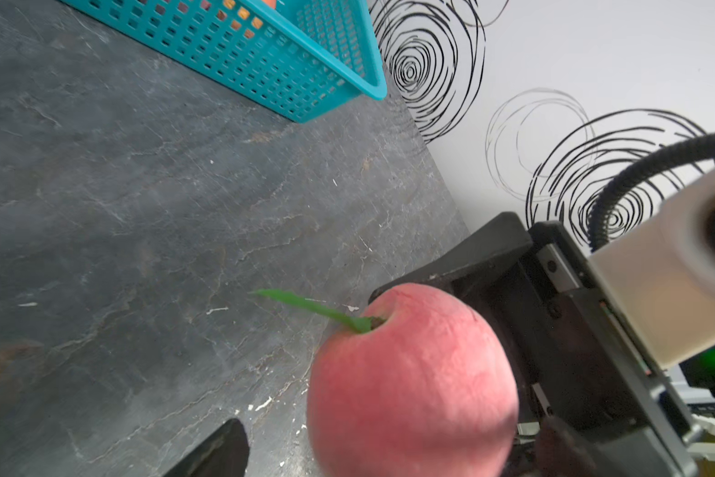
Q: Please indicate whether the turquoise basket located at (x=295, y=55) is to the left or right of the robot's gripper in the image.
A: left
Q: Picture-wise, does getting the fruit located at (x=413, y=407) to the turquoise basket located at (x=295, y=55) require moving it down or up?
A: up
Q: Horizontal direction for moving the turquoise basket located at (x=295, y=55) to the fruit located at (x=413, y=407)? (left/right)
A: right
Q: Is the fruit located at (x=413, y=407) positioned nearer to the camera than the turquoise basket located at (x=295, y=55), or farther away from it? Answer with closer or farther.
A: closer
